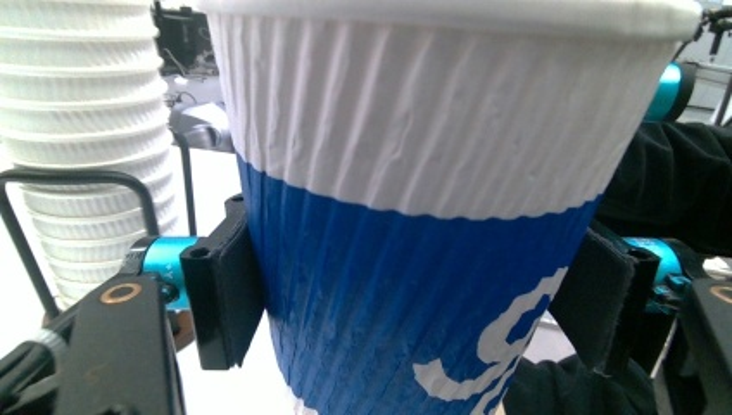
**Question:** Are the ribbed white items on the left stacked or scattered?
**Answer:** They are stacked in a tall column.

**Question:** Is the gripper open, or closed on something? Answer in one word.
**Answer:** Closed

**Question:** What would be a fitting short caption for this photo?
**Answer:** Gripper holding a blue and white cup

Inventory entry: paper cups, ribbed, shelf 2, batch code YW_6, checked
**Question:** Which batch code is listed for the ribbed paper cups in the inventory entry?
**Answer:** YW_6

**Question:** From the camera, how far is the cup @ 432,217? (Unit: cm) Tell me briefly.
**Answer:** About 5.3 cm.

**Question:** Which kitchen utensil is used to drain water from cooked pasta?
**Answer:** A colander

